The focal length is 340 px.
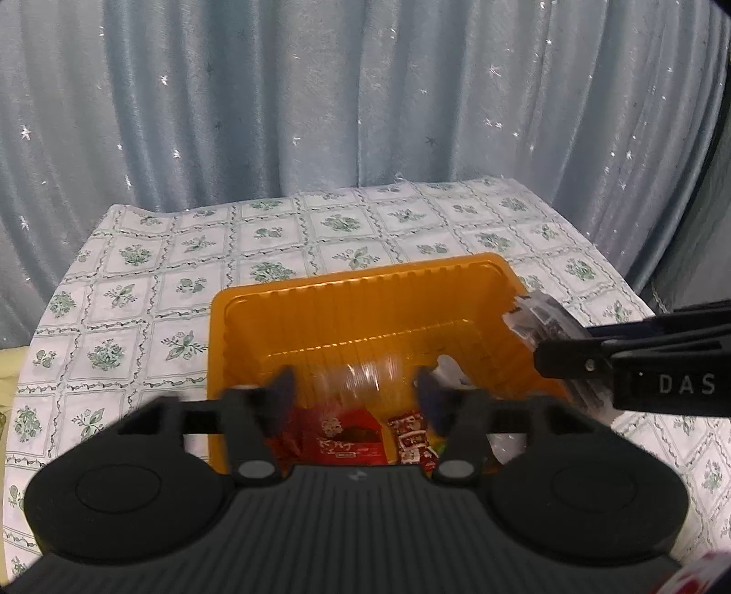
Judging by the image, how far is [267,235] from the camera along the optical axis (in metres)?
0.45

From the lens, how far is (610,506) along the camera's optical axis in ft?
0.13

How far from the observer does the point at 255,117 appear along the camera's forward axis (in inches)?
19.45

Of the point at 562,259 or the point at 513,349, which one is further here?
the point at 562,259

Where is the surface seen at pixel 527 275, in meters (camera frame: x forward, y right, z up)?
(0.402, 0.221, 0.017)

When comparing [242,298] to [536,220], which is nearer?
[242,298]

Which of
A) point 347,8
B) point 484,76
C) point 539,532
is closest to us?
point 539,532

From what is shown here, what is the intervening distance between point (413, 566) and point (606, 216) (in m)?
1.30

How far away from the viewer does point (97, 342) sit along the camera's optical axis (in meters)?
0.30

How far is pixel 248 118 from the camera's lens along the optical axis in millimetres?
496

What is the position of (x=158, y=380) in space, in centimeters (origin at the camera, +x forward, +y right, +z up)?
(27.6, -18.7, -8.7)

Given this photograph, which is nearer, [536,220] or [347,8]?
[347,8]

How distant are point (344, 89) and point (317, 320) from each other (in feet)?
1.18

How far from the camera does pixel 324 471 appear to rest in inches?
2.35

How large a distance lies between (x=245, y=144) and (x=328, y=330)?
0.40 m

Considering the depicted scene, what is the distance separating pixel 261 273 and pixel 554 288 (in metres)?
0.37

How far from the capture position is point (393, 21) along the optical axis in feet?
1.27

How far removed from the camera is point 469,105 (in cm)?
53.3

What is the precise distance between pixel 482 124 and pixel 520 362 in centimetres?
47.0

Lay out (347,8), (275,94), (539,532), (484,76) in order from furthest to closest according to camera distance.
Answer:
1. (484,76)
2. (275,94)
3. (347,8)
4. (539,532)

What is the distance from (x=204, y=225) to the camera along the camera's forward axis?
0.47 metres

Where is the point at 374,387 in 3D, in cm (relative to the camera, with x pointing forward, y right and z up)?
(28.7, 1.6, -8.5)

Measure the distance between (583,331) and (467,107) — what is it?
52.4cm
